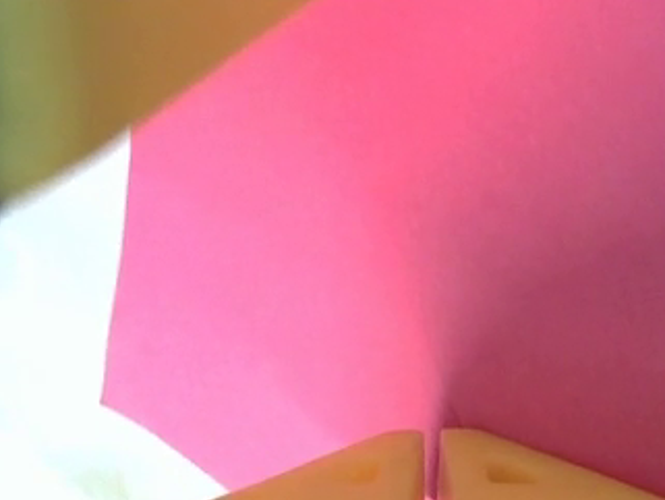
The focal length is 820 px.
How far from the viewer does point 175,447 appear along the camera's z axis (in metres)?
0.13

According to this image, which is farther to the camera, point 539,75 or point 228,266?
point 228,266

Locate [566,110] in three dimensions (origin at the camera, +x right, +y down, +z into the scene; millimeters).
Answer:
(22, -13, 73)

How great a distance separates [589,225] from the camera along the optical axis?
75mm

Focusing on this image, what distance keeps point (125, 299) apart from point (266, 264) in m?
0.03

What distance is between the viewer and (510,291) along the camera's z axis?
82mm

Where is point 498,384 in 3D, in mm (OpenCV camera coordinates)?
(18, 14, 87)

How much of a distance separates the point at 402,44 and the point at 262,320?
0.04 meters

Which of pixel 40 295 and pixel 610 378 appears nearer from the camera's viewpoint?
pixel 610 378

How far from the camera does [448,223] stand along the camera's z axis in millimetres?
85

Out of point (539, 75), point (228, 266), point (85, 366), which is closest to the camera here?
point (539, 75)

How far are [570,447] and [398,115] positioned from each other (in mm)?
38

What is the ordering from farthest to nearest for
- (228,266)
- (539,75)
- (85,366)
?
(85,366)
(228,266)
(539,75)

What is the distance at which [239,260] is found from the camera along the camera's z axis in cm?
10.6

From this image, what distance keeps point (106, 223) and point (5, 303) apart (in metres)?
0.04

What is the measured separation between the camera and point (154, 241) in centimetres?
11.6

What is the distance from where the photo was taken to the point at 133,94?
46 mm

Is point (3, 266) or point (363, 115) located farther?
point (3, 266)

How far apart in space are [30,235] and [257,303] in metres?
0.05

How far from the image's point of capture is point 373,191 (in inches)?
3.53

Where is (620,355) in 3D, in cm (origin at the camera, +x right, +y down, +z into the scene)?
(2.8, 1.0, 7.7)

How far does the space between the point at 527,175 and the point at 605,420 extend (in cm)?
2.5

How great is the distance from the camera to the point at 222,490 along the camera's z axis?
12.3 cm
